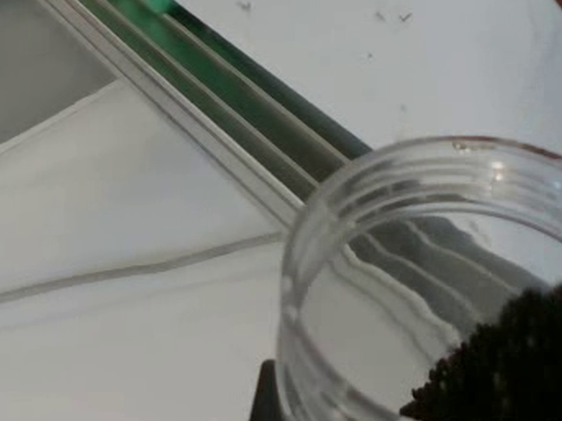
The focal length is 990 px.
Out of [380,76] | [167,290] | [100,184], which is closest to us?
[380,76]

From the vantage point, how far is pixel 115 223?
805 millimetres

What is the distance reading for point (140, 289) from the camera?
0.75 meters

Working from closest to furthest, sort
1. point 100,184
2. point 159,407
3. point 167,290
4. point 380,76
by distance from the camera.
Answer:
point 380,76
point 159,407
point 167,290
point 100,184

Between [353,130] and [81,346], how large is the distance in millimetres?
308

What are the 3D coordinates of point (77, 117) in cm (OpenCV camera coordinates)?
(-18.6, -8.6, 90.6)

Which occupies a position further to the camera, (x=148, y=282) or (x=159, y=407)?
(x=148, y=282)

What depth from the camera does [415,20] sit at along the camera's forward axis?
0.42 m

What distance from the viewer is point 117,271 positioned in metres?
0.77

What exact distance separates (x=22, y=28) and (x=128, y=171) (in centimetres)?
26.9

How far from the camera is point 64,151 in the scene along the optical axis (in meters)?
0.88

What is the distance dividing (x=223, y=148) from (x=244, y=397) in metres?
0.20

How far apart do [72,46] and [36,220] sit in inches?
9.19

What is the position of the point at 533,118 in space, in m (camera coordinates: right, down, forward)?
(0.098, -0.036, 0.390)

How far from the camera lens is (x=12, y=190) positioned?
33.52 inches

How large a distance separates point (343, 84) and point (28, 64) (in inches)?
21.65

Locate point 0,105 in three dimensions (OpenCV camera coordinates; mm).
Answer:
(-265, -99, 936)

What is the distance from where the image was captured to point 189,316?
72.7cm

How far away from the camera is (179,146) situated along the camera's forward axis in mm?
849

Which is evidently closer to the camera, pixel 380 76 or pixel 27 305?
pixel 380 76

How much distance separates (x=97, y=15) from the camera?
89.4 centimetres

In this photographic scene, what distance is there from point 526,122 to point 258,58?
220 mm
